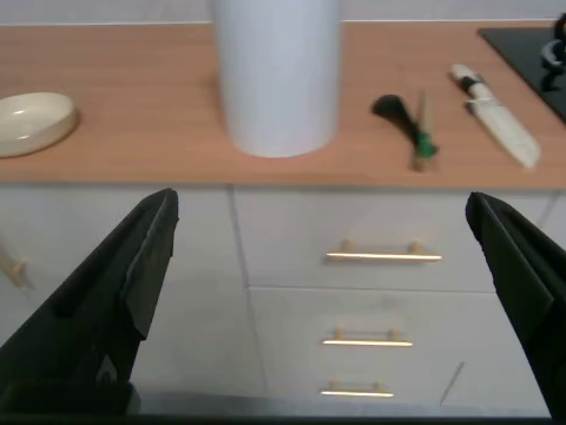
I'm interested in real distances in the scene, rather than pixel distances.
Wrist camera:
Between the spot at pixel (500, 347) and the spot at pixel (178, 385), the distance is 77.2 cm.
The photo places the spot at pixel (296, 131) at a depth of 45.5 cm.
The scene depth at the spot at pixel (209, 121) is 51.9 cm.
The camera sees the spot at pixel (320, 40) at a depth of 40.8 cm.
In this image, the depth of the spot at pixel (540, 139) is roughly 46.4 cm.
